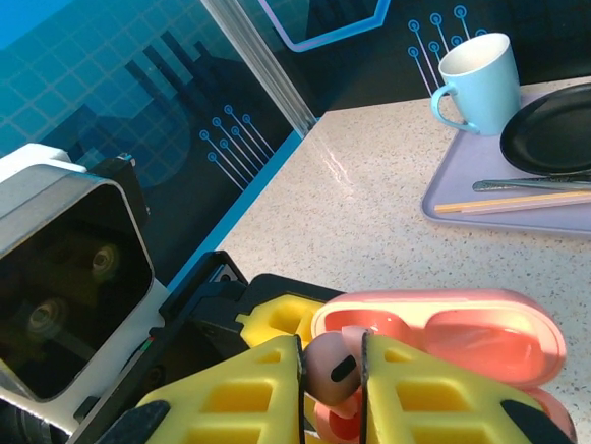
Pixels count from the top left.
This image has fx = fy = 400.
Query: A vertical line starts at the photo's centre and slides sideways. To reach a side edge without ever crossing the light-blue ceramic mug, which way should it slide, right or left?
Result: Left.
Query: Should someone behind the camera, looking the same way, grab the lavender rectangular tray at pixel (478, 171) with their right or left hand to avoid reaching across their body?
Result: Right.
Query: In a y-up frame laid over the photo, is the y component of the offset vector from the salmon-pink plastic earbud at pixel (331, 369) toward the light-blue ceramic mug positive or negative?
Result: Positive.
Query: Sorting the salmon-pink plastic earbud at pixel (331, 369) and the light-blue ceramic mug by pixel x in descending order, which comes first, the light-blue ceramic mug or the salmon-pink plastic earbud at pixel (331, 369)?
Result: The light-blue ceramic mug.
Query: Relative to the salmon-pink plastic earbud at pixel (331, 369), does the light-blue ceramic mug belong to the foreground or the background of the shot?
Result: The background.
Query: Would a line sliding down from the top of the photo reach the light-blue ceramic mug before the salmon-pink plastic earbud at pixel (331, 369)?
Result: Yes.
